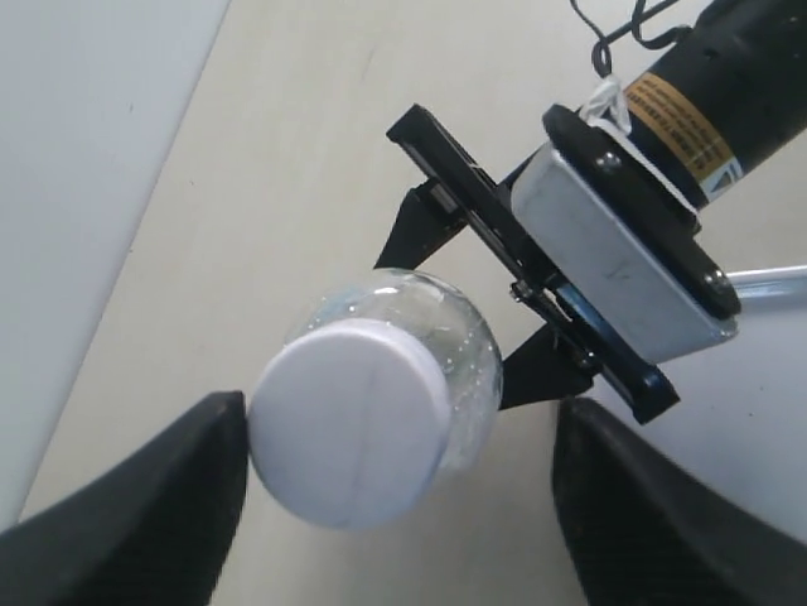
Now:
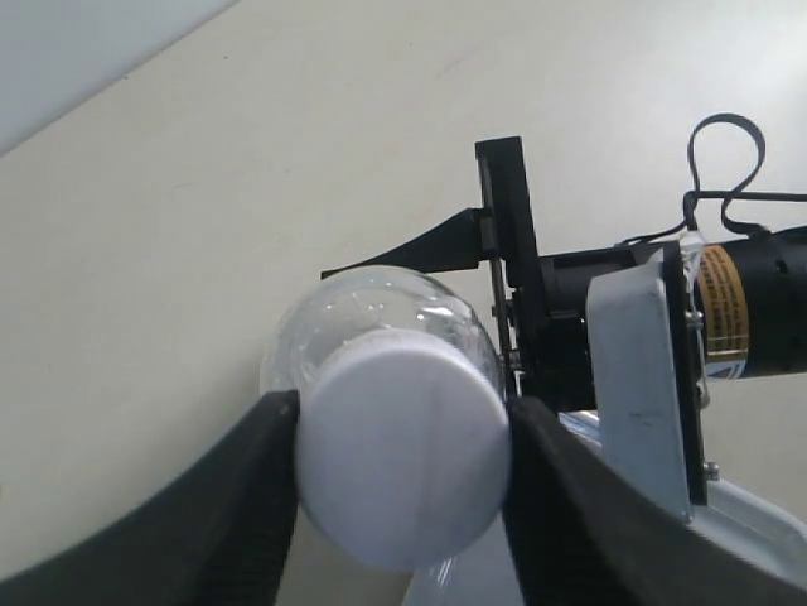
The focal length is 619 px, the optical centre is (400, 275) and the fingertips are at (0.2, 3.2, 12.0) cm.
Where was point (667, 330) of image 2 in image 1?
[585, 187]
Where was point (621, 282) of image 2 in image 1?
[528, 172]
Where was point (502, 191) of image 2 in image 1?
[433, 157]
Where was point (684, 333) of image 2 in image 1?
[605, 180]
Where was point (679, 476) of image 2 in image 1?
[683, 304]
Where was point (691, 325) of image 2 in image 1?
[608, 169]
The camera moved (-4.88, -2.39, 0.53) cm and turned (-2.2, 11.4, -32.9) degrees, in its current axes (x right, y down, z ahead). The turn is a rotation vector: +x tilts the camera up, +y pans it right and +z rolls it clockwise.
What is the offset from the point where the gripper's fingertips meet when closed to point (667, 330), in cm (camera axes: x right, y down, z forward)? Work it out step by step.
Match in image 1: (585, 187)
Lens distortion: small
With the camera's turn undone = (585, 187) rotated by (2.2, -11.4, 32.9) degrees = (487, 245)
Shift in x = 487 − 667 = -180 px
Pixels from centre = 487 − 400 = 87 px
Depth = (focal length × move right − pixels from centre × move ahead) ÷ shift = (619 × (-4.88) − 87 × 0.53) ÷ (-180) = (-3020.72 − 46.11) ÷ (-180) = -3066.83 ÷ (-180) = 17.0 cm
Right of the camera = (x − centre x) × depth ÷ focal length = (667 − 400) × 17.0 ÷ 619 = 7.3 cm
Down from the camera = (y − centre y) × depth ÷ focal length = (330 − 275) × 17.0 ÷ 619 = 1.5 cm
From the fingertips = (right, down, depth) − fingertips = (7.3, 1.5, 17.0) − (0.2, 3.2, 12.0) = (7.1, -1.7, 5.0) cm
Would the fingertips close on that exact spot? no
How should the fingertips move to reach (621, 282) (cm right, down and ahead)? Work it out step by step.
Match in image 1: (528, 172)
Lens distortion: small
With the camera's turn undone = (528, 172) rotated by (2.2, -11.4, 32.9) degrees = (451, 202)
Shift in x = 451 − 621 = -170 px
Pixels from centre = 451 − 400 = 51 px
Depth = (focal length × move right − pixels from centre × move ahead) ÷ shift = (619 × (-4.88) − 51 × 0.53) ÷ (-170) = (-3020.72 − 27.03) ÷ (-170) = -3047.75 ÷ (-170) = 17.9 cm
Right of the camera = (x − centre x) × depth ÷ focal length = (621 − 400) × 17.9 ÷ 619 = 6.4 cm
Down from the camera = (y − centre y) × depth ÷ focal length = (282 − 275) × 17.9 ÷ 619 = 0.2 cm
From the fingertips = (right, down, depth) − fingertips = (6.4, 0.2, 17.9) − (0.2, 3.2, 12.0) = (6.2, -3.0, 5.9) cm
Would the fingertips close on that exact spot? no
